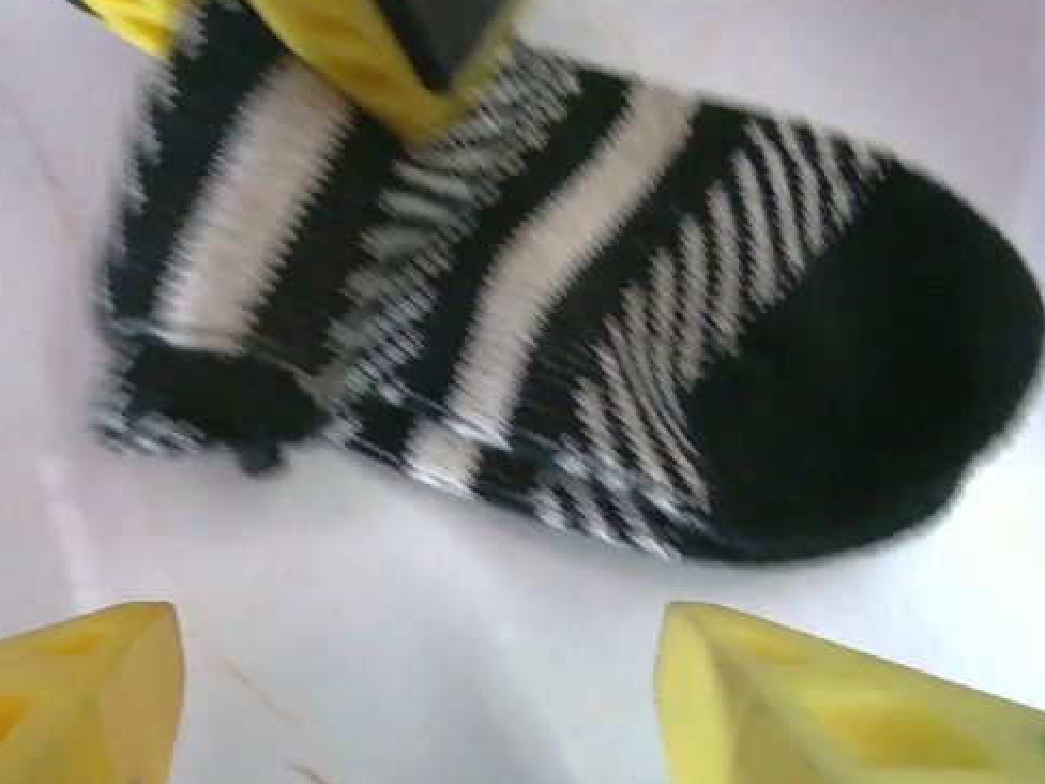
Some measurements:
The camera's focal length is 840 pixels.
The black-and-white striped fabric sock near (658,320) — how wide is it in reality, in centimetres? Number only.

7.7

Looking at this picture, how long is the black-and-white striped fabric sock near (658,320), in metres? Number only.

0.125

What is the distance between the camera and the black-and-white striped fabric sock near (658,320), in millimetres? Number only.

128

